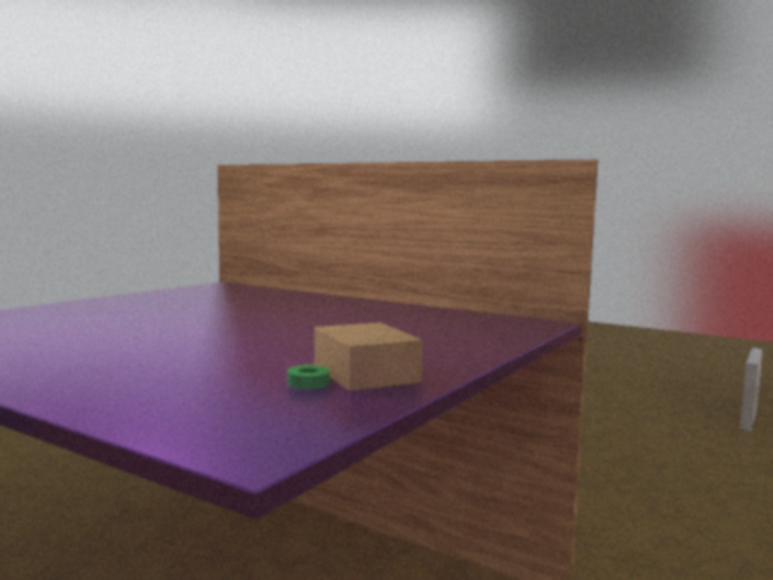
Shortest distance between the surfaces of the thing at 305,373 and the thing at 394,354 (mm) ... 7 millimetres
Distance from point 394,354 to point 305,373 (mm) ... 134 millimetres
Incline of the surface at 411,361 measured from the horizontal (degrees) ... 90°
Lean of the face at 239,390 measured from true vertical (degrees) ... 90°
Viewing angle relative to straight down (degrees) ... 82°
